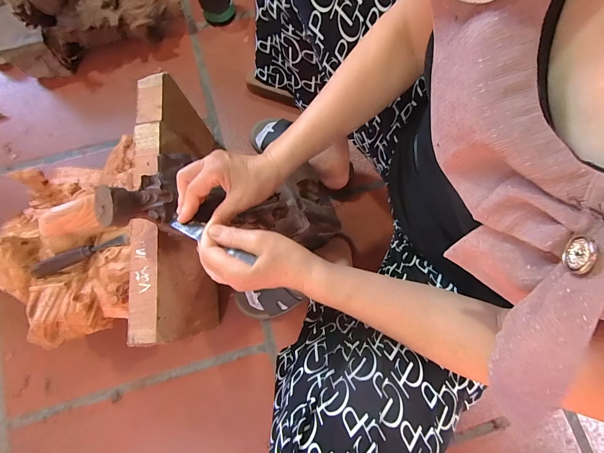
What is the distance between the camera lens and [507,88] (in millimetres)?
147

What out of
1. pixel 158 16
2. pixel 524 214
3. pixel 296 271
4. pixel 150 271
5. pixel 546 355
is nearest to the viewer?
pixel 546 355

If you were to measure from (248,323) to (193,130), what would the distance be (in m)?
0.391

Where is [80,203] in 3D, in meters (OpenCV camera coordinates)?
(-0.337, -0.035, 0.464)

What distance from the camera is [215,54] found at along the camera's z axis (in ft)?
2.441

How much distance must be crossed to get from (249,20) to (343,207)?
0.526 m

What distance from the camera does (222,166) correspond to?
0.334 metres

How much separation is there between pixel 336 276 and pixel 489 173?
0.166 meters

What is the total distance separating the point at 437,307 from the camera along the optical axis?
291 mm

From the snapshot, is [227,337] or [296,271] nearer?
[296,271]

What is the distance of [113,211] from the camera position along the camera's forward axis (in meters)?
0.330

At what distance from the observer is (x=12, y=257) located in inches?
19.54

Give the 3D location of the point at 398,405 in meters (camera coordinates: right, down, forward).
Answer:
(0.094, 0.175, 0.298)

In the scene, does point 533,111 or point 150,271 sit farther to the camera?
point 150,271

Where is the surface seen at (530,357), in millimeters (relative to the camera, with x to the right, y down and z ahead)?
(108, 62, 145)

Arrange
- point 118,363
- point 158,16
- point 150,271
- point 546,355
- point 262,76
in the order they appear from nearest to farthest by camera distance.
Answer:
point 546,355 → point 150,271 → point 262,76 → point 118,363 → point 158,16

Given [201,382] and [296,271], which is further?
[201,382]

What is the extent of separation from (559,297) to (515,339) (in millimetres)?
30

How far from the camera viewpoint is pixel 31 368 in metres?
0.583

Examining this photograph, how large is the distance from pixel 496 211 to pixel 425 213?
0.590 feet

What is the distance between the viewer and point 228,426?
1.881ft

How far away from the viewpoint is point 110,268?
45.7cm

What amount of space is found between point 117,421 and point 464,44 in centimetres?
75.2
